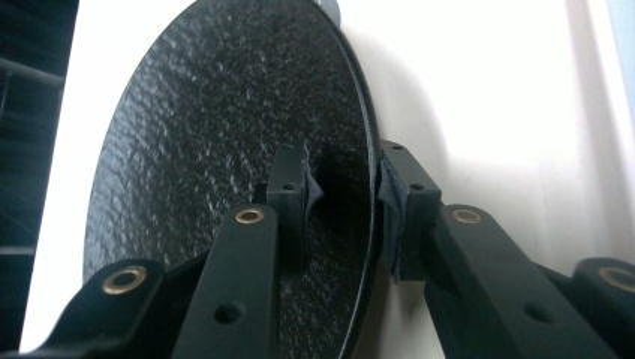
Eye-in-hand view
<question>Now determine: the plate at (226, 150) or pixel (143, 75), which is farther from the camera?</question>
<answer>pixel (143, 75)</answer>
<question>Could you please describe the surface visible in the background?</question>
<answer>It is a smooth, pale, off-white surface, with a darker area beyond it on the left.</answer>
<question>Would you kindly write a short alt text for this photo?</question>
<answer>A close-up of black gripper jaws pinching the rim of a dark, textured disc against a pale background.</answer>
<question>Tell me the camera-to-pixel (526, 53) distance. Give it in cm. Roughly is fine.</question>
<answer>9 cm</answer>
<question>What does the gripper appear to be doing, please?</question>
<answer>It appears to be grasping a round, flat item by its edge, perhaps to lift it or set it down.</answer>
